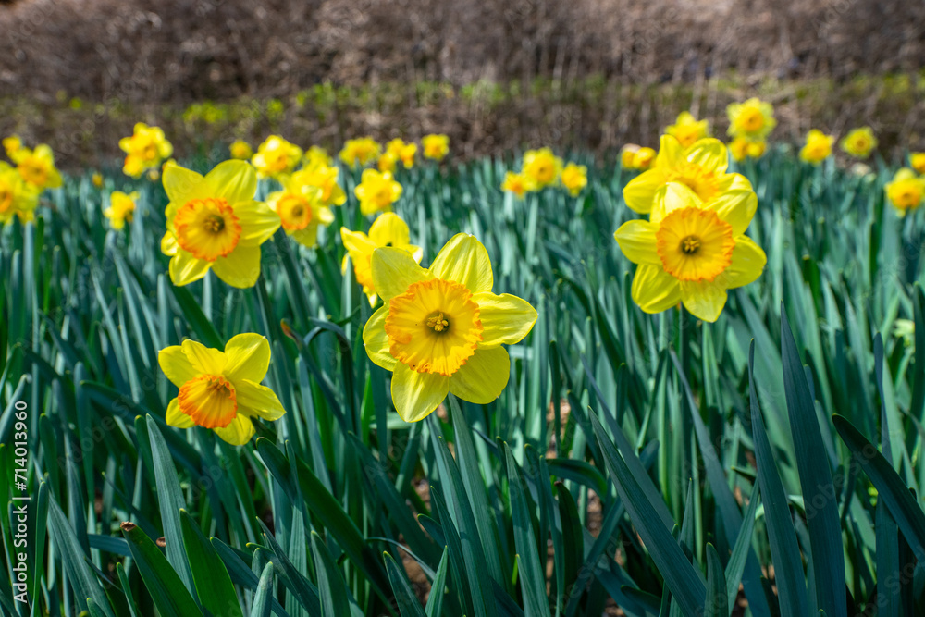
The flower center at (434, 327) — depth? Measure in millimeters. 383 mm.
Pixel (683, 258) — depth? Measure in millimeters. 481 mm.
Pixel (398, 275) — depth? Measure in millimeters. 380 mm.
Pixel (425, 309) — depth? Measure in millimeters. 384 mm.
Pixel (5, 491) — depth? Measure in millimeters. 469 mm.
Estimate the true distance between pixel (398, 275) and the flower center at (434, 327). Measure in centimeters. 3.2 cm.
